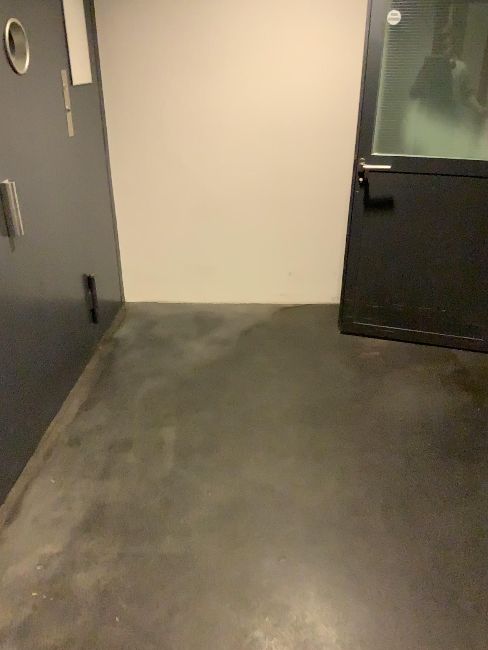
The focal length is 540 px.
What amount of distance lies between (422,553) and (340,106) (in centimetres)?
243

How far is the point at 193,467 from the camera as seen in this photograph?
87.2 inches

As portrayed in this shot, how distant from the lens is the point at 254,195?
3.41m

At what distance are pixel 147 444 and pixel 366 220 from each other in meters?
1.65

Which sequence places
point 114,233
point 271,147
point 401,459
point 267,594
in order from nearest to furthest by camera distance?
point 267,594
point 401,459
point 271,147
point 114,233

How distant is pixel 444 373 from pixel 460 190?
3.09 ft

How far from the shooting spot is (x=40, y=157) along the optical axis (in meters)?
2.28

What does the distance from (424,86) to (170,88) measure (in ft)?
4.65

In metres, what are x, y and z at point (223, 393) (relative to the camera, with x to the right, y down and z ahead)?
(-0.10, 0.38, 2.71)

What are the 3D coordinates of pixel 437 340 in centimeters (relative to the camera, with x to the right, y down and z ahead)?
(111, 13, 309)

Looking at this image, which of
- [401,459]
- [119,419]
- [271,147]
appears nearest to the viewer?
[401,459]

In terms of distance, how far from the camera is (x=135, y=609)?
165 centimetres

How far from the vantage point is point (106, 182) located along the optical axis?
3.34 meters

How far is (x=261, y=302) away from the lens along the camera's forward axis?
370cm

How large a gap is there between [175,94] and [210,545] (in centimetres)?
247

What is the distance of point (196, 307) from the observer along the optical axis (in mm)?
3670

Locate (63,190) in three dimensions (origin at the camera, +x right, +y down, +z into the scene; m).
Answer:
(-0.84, -0.60, 2.56)

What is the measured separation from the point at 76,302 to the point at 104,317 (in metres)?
0.53

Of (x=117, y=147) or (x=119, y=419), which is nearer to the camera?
(x=119, y=419)

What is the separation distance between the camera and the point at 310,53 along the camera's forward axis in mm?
3049

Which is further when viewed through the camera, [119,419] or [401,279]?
[401,279]

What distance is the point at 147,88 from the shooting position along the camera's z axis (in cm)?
315

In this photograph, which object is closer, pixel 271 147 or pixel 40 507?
pixel 40 507
